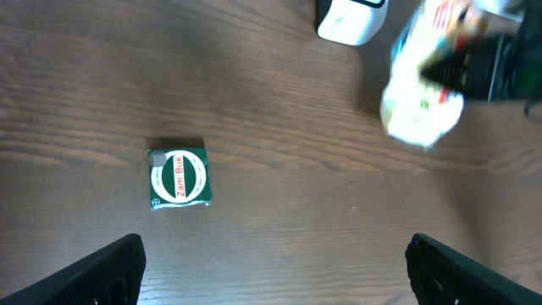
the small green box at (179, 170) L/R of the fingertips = Left.
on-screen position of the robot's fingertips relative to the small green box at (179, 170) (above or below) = Below.
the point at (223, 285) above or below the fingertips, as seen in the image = Below.
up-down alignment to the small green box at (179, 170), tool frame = 75 millimeters down.
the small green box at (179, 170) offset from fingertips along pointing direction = 185 millimeters.
